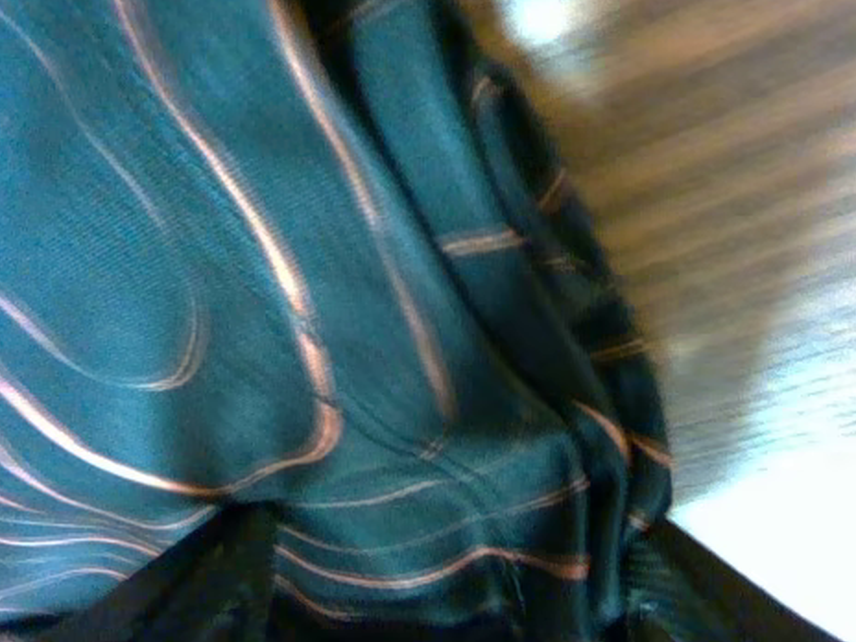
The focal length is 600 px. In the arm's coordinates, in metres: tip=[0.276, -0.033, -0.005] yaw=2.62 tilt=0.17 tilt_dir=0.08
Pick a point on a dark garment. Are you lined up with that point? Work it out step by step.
Dark garment: at (231, 275)
Going straight down, the gripper lands at: (436, 529)
Offset right in the picture ≈ -0.026 m
Offset up in the picture ≈ 0.044 m
Picture right, in the arm's axes = (cos(yaw), sin(yaw)) = (cos(2.62), sin(2.62)) = (-0.867, 0.498)
Picture up, in the arm's axes = (-sin(yaw), cos(yaw)) = (-0.498, -0.867)
Move = offset right × picture right + offset up × picture up = -0.026 × (-0.867, 0.498) + 0.044 × (-0.498, -0.867) = (0.001, -0.051) m
New position = tip + move = (0.276, -0.033) + (0.001, -0.051) = (0.277, -0.084) m
Length of the move = √(0.001² + (-0.051)²) = 0.051 m
Lined up (within 0.02 m)? 0.051 ≥ 0.02, so no
